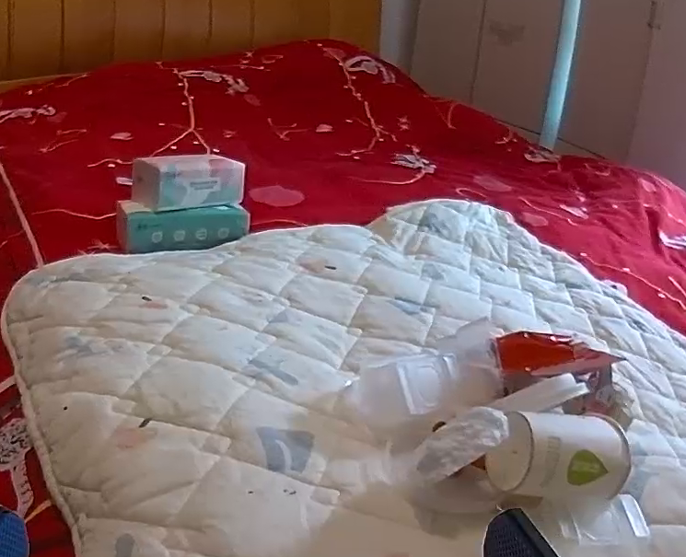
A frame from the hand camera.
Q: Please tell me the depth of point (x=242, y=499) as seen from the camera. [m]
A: 0.307 m
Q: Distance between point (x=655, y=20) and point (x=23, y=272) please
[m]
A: 2.067 m
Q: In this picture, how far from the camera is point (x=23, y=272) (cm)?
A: 60.7 cm
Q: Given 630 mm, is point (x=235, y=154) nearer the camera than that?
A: No
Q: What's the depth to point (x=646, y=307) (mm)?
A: 765 mm
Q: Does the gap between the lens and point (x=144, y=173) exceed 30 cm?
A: Yes
